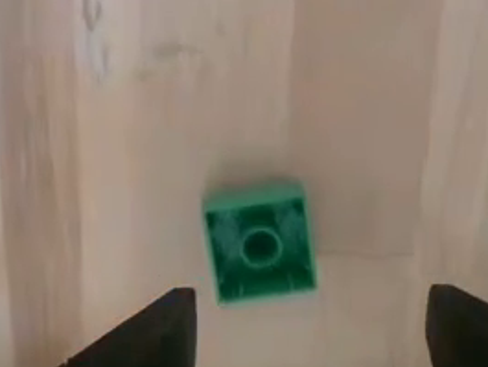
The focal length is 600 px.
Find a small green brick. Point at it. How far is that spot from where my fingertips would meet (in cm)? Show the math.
Where the fingertips would meet: pixel (308, 306), depth ≈ 11.0 cm
Small green brick: pixel (255, 216), depth ≈ 17.5 cm
Ahead = object depth - fingertip depth = 17.5 - 11.0 = 6.5 cm
Right of the fingertips ≈ -1.0 cm
Down from the fingertips ≈ -1.5 cm
Distance = √(ahead² + right² + down²) = √(6.5² + (-1.0)² + (-1.5)²) = 6.7 cm
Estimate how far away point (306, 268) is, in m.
0.180
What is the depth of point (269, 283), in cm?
18.0
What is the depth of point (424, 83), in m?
0.186
